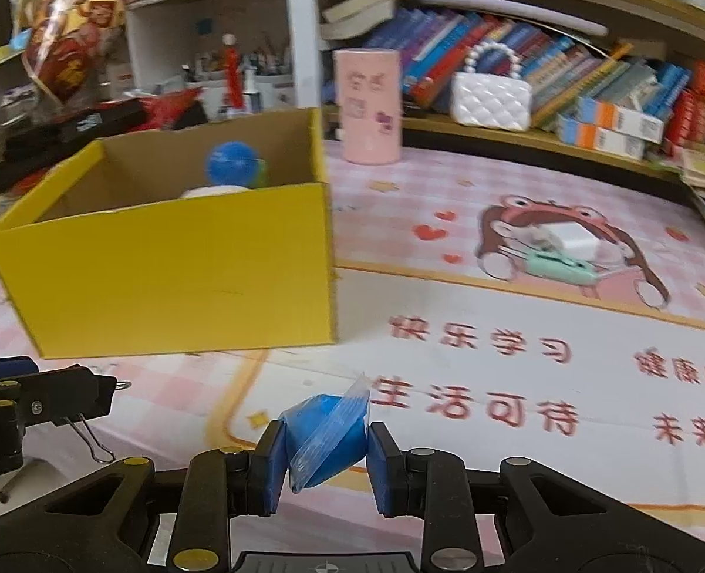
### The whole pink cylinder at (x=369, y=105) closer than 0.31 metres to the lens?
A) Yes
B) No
B)

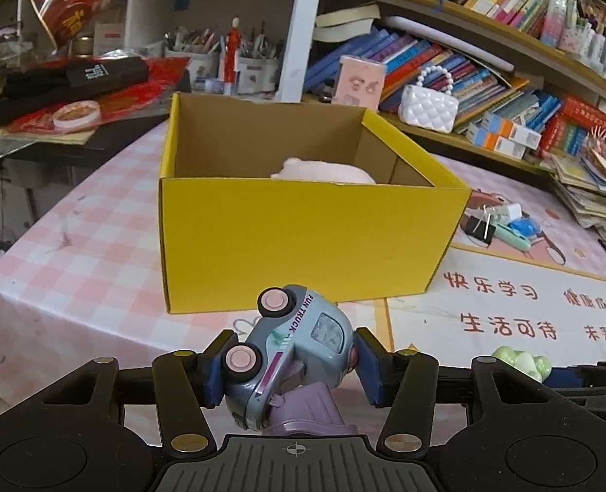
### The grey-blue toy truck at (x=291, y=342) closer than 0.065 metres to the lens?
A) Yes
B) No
B)

